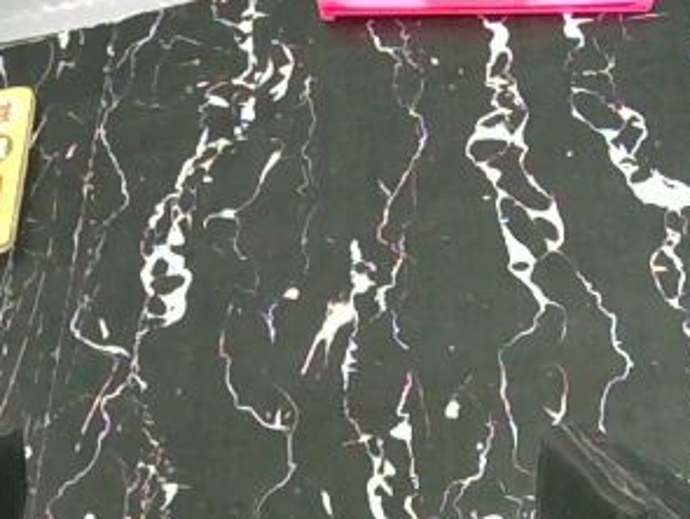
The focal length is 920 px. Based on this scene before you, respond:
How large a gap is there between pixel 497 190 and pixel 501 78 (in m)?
0.061

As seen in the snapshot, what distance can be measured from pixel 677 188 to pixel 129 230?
24.6cm

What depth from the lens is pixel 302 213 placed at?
1.368ft

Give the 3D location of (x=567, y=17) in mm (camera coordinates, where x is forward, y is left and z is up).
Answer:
(431, -101, 110)

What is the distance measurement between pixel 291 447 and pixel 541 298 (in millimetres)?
114

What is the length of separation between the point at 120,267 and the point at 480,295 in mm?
172

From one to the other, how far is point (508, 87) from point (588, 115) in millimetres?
40

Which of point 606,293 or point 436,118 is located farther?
point 436,118

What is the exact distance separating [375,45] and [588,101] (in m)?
0.111

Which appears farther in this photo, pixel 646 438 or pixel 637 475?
pixel 646 438

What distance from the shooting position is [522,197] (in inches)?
15.30

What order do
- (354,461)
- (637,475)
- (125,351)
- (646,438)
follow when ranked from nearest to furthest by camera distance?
(637,475)
(646,438)
(354,461)
(125,351)

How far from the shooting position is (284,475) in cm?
35.4

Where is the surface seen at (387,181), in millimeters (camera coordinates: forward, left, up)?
(413, -19, 34)

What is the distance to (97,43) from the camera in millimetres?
521

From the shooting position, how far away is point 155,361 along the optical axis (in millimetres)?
399

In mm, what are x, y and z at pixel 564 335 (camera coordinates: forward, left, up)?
(351, -84, -29)

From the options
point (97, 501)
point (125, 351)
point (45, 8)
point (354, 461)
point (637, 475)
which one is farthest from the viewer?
point (45, 8)

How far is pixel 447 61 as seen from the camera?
0.439 meters

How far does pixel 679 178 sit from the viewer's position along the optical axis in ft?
1.221

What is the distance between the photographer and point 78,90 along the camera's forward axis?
505mm

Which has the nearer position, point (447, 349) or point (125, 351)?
point (447, 349)

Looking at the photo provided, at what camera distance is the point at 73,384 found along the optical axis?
1.332ft
